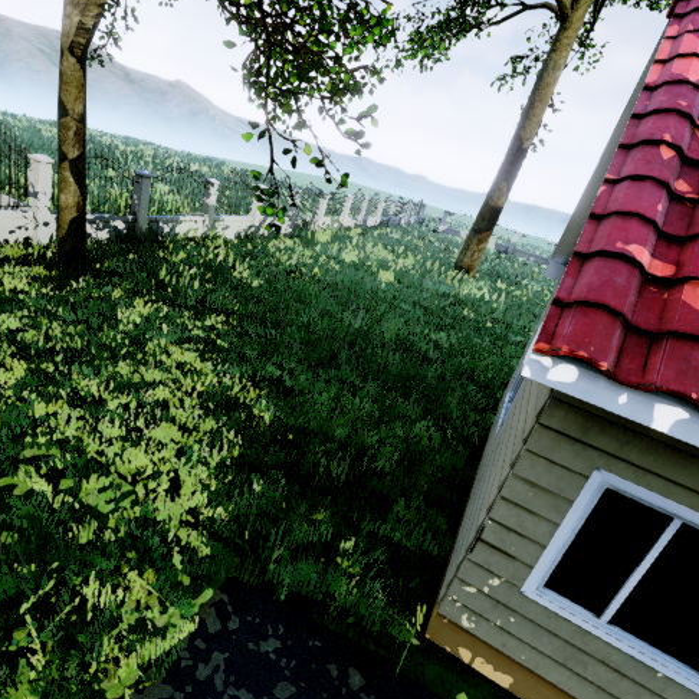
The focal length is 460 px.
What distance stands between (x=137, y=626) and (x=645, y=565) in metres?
4.22

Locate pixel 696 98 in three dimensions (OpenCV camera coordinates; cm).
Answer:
(292, -213, 419)

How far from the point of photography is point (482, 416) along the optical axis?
9.72m

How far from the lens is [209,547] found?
468cm

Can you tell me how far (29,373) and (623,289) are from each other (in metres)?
7.19

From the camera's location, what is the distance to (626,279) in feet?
11.0

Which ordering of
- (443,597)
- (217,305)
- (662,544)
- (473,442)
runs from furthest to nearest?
(217,305)
(473,442)
(443,597)
(662,544)

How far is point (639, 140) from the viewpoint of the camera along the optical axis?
401cm

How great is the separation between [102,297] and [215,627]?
24.5 ft

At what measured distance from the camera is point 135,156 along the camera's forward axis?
29037 mm

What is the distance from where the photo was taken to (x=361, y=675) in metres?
4.17

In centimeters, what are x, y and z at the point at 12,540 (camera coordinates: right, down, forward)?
(-306, 173, 390)

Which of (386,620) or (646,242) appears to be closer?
(646,242)

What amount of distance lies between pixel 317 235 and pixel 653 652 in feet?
70.4

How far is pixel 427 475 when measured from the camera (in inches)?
294

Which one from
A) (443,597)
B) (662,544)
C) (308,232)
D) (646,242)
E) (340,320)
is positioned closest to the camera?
(646,242)

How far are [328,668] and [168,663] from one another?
139 centimetres

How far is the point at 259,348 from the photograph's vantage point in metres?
9.48

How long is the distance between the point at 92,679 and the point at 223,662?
3.42ft

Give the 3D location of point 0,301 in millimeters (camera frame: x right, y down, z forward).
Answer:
(-6430, -883, 7888)

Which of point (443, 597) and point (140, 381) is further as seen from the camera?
point (140, 381)

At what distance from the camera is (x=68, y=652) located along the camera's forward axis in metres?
3.54

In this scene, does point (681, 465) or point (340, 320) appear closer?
point (681, 465)
